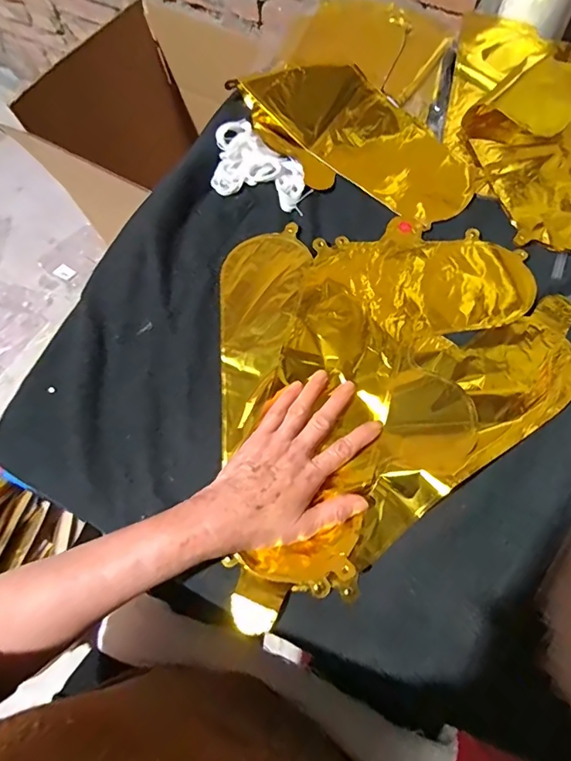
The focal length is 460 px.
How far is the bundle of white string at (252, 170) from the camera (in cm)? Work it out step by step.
Opposite edges: (210, 179), (304, 179)
Actual size ≈ 11.6 cm
Apparent size = 304 − 210 = 94 px
Depth = focal length × actual size ÷ apparent size = 460 × 11.6 ÷ 94 = 56.8 cm
